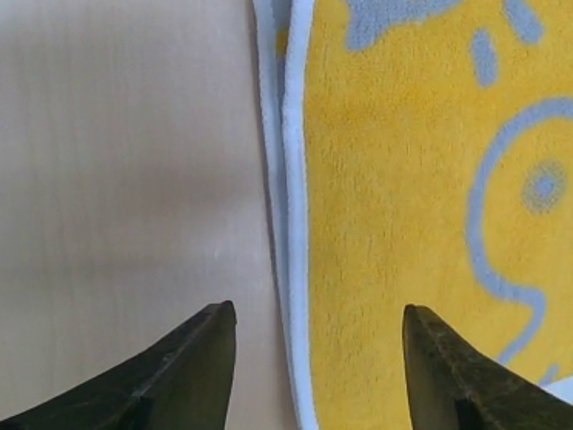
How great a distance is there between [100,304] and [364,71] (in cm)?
10.9

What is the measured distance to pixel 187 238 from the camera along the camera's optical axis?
0.190m

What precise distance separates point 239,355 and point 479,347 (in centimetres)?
10.0

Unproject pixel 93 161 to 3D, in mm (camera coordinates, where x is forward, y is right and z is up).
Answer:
(176, -54, 15)

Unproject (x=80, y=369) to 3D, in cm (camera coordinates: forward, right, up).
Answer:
(18.8, -6.3, -4.7)

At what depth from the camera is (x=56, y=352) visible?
0.184 metres

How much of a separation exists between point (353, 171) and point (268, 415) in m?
0.092

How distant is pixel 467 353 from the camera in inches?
4.07

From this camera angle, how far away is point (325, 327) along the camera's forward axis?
21.0 centimetres

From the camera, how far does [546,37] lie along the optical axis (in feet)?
0.704

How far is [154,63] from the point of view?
0.579 feet

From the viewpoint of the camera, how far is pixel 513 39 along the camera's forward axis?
8.26 inches

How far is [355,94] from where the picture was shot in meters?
0.193

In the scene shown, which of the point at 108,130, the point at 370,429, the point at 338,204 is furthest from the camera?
the point at 370,429

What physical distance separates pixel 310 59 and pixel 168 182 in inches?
2.21

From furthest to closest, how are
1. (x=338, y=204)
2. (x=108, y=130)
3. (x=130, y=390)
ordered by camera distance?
1. (x=338, y=204)
2. (x=108, y=130)
3. (x=130, y=390)

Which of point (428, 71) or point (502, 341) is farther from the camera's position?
point (502, 341)

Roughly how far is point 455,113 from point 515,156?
0.033 meters

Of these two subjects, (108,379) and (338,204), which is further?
(338,204)

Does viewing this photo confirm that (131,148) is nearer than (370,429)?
Yes

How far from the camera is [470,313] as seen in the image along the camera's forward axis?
0.758 feet

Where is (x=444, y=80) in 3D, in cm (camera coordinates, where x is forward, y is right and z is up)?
(20.4, 5.4, 4.6)
